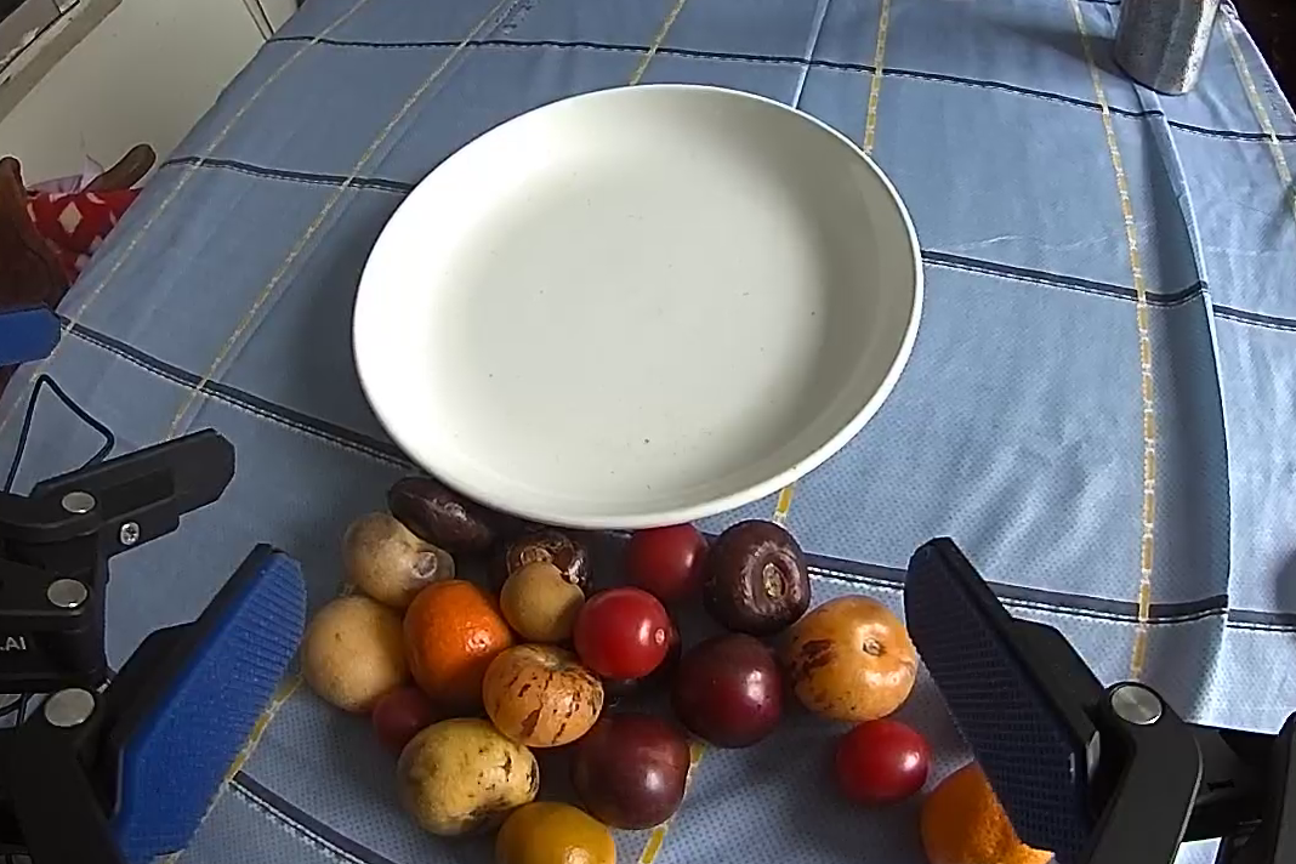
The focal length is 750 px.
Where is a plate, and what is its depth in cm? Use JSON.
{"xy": [648, 302], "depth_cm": 35.2}
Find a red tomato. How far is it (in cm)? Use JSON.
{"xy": [620, 636], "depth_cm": 22.0}
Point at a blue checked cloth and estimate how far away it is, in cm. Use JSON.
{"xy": [1153, 384], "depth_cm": 28.1}
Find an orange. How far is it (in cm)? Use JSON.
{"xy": [971, 845], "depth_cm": 16.5}
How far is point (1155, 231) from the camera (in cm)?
33.1
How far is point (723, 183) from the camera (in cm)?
38.9
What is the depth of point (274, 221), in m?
0.458
